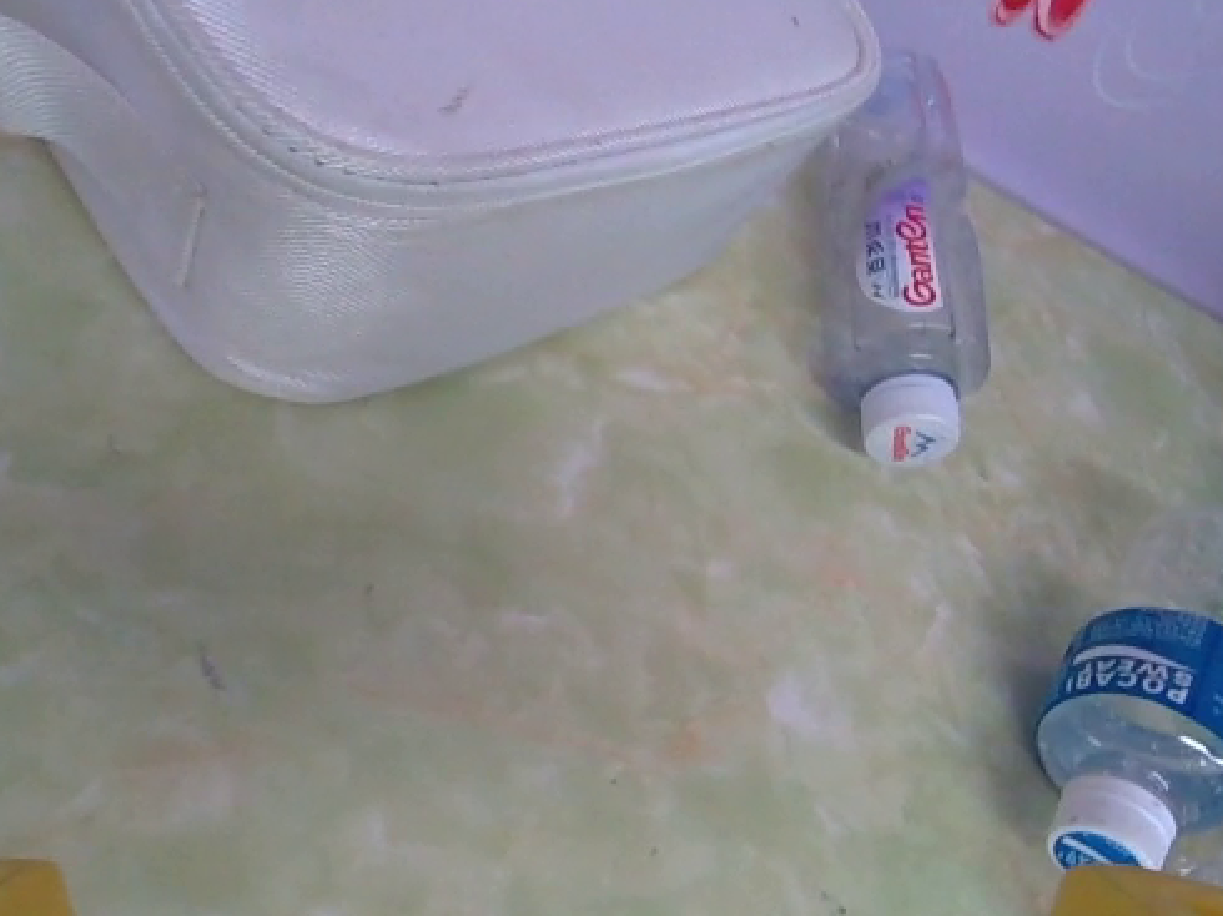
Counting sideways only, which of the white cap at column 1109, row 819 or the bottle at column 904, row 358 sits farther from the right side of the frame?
the bottle

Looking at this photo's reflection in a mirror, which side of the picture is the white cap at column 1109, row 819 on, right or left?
left

